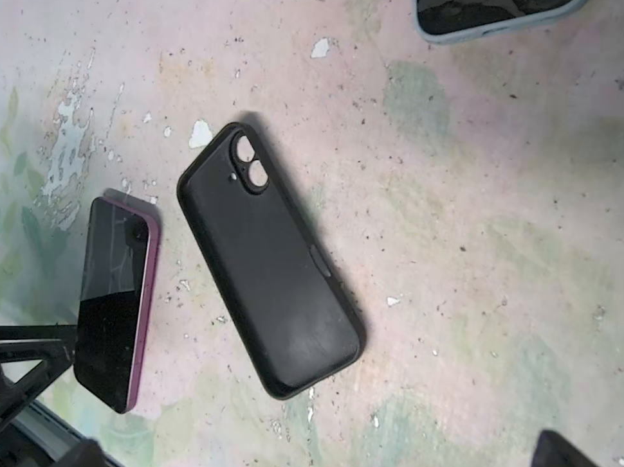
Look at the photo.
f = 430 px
the matte black phone case at pixel (298, 324) overall length: 0.15 meters.
depth at the matte black phone case at pixel (298, 324): 0.26 meters.
